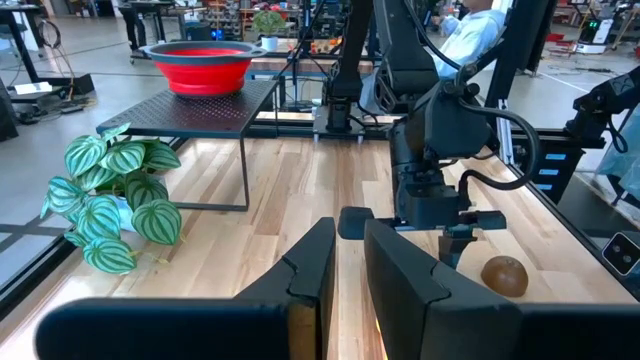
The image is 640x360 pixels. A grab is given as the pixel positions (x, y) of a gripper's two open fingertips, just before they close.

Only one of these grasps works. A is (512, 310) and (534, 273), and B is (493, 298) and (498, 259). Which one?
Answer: B

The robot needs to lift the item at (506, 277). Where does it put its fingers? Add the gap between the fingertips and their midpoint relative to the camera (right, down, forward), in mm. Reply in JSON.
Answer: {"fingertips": [[480, 263], [530, 296]], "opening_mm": 67, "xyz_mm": [230, 122, 406]}

